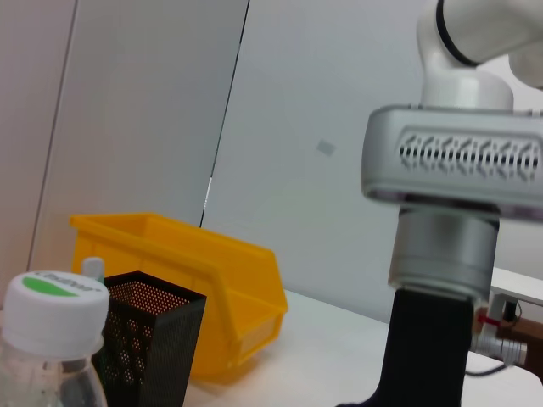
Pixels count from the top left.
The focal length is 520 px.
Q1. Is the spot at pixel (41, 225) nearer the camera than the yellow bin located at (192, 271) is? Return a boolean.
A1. False

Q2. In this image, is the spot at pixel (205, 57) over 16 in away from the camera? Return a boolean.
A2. True

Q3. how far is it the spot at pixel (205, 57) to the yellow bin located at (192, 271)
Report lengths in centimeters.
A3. Roughly 43.7 cm.

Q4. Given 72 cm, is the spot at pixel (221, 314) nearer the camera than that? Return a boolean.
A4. True

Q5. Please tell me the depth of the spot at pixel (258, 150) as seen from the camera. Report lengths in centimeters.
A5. Roughly 91.8 cm.

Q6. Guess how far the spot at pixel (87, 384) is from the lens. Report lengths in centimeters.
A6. Roughly 17.4 cm.

